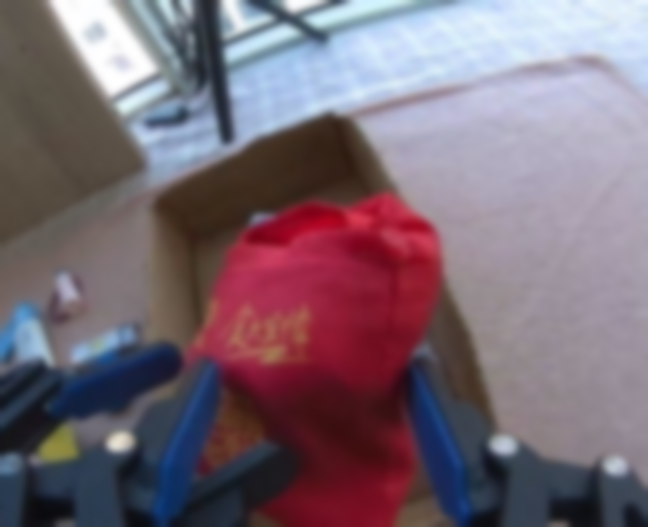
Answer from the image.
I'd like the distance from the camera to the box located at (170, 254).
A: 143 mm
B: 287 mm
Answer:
B
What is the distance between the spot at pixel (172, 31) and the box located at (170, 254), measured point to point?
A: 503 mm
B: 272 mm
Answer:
B
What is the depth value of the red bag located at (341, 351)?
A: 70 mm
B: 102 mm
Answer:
B
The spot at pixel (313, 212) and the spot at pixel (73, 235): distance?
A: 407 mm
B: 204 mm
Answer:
A
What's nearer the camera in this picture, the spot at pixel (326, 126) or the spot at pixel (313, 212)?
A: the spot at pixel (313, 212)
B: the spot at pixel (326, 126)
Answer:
A
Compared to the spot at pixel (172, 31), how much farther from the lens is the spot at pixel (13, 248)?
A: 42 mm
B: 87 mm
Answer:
B
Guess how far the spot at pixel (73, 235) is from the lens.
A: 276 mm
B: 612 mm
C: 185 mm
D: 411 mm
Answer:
D
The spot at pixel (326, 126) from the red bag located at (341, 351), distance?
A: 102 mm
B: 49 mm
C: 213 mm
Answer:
C
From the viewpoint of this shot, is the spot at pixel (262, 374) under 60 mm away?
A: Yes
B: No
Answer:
B
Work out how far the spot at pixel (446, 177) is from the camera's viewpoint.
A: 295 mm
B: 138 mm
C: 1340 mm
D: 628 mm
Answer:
A
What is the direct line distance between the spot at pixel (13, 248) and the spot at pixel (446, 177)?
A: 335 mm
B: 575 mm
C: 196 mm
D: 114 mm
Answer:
B
